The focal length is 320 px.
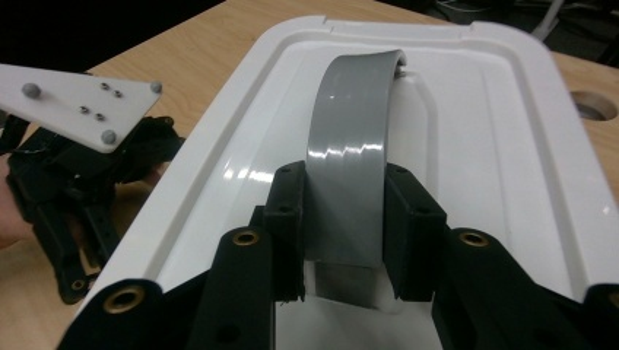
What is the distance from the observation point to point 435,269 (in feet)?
0.255

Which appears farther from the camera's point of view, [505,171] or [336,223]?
[505,171]

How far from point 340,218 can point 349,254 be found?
0.012 meters

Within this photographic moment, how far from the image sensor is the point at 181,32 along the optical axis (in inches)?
19.64

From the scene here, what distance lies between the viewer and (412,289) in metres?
0.081

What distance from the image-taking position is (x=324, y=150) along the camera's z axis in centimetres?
10.5

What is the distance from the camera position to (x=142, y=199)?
0.303 meters

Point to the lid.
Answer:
(497,131)

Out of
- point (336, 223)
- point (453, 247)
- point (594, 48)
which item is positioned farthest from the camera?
point (594, 48)

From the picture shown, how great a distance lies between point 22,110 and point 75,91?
0.084 feet

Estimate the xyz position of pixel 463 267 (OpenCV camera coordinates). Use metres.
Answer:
(0.031, 0.019, 0.064)

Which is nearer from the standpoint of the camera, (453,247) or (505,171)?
(453,247)

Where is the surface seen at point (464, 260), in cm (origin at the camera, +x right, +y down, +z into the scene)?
(3.2, 1.8, 6.5)

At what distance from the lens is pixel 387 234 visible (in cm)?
9.2

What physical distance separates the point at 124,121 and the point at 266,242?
14.8 cm

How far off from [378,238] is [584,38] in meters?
1.980

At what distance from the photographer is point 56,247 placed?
0.174 metres

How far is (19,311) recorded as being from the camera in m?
0.243
